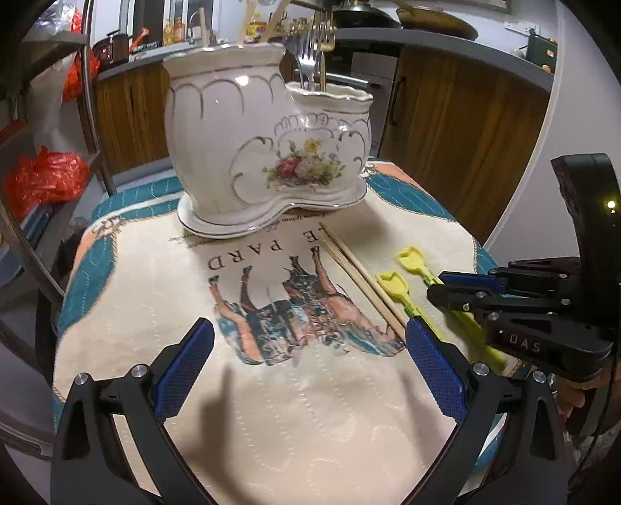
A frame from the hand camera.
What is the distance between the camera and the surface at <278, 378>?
about 12.3 cm
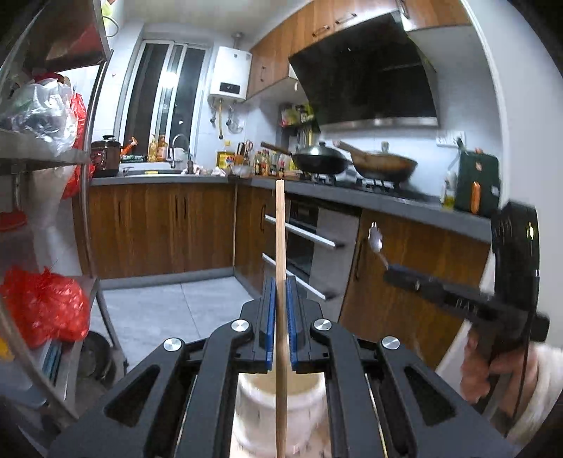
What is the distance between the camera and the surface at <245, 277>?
about 151.3 cm
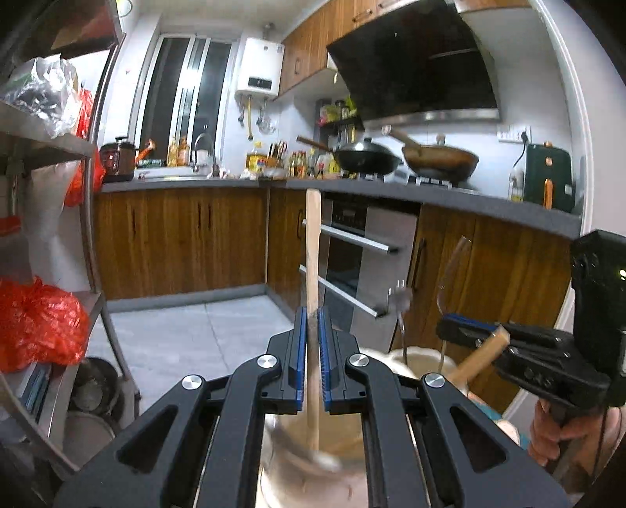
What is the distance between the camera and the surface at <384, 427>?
about 4.9 cm
